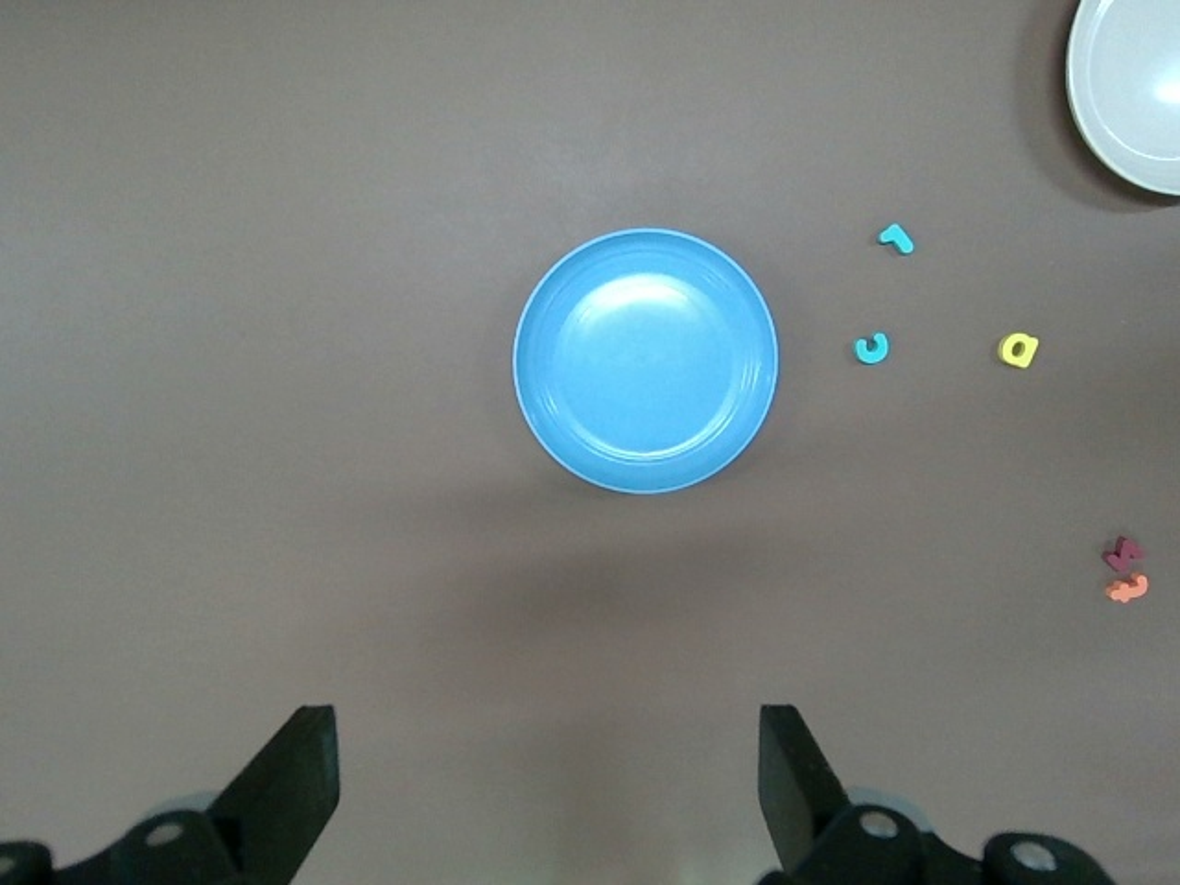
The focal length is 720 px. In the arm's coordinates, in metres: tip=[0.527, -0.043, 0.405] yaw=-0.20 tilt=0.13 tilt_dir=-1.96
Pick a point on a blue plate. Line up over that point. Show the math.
Blue plate: pixel (646, 358)
Spot straight below the gripper: (595, 418)
Error right in the image ~ 0.040 m
Error up in the image ~ 0.046 m
Image right, in the arm's axes = (cos(yaw), sin(yaw)) = (cos(-0.20), sin(-0.20)) = (0.980, -0.199)
Image up, in the arm's axes = (-sin(yaw), cos(yaw)) = (0.199, 0.980)
Move = error right * image right + error up * image up = 0.040 * (0.980, -0.199) + 0.046 * (0.199, 0.980) = (0.048, 0.037) m
New position = tip + move = (0.527, -0.043) + (0.048, 0.037) = (0.575, -0.006) m
Length of the move = sqrt(0.048**2 + 0.037**2) = 0.061 m
Lined up before moving (within 0.02 m)? 0.061 >= 0.02, so no
